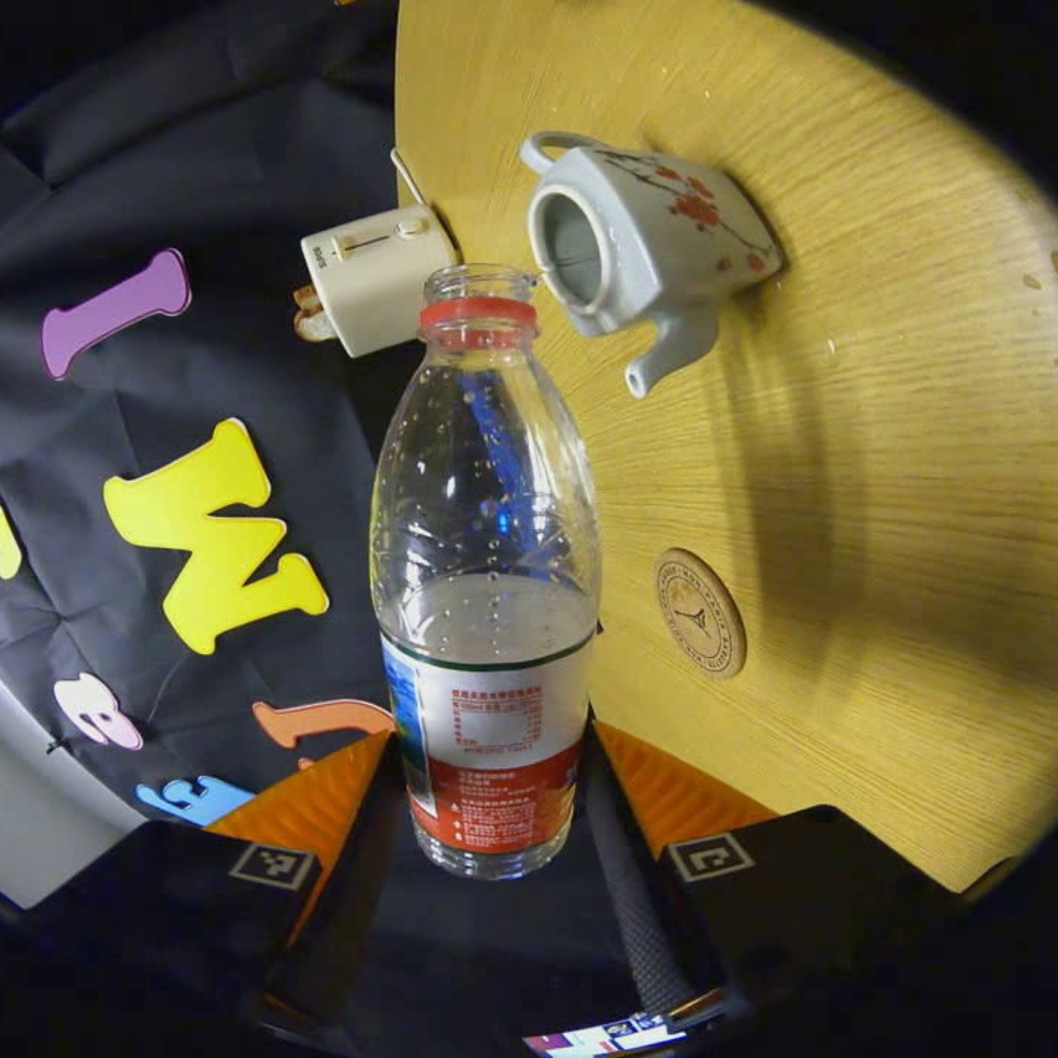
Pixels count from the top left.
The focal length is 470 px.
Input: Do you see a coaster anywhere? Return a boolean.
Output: True
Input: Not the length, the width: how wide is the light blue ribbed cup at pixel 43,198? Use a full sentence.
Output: I can't answer that: there isn't a light blue ribbed cup in the photo.
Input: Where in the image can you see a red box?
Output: This image doesn't seem to have a red box in it.
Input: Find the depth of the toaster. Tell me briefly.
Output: Roughly 382 millimeters from the viewpoint.
